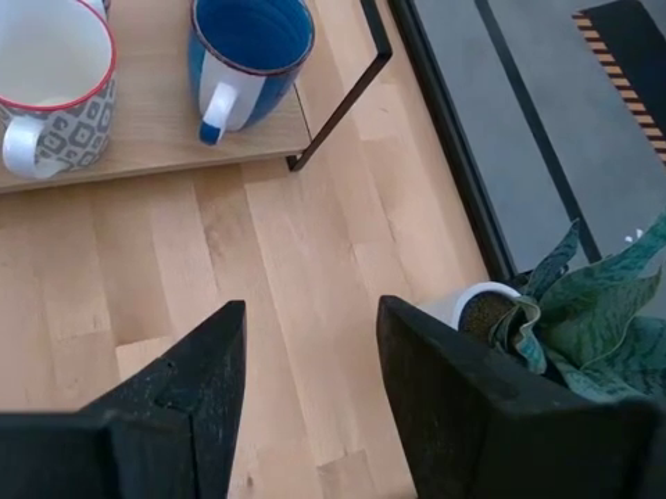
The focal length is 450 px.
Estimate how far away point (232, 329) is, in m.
0.09
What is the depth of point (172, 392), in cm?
6.3
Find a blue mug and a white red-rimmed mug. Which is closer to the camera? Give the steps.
Blue mug: pixel (253, 35), depth ≈ 34.7 cm
White red-rimmed mug: pixel (36, 43), depth ≈ 27.1 cm
Comparison: 27.1 < 34.7
Answer: white red-rimmed mug
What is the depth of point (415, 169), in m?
0.48
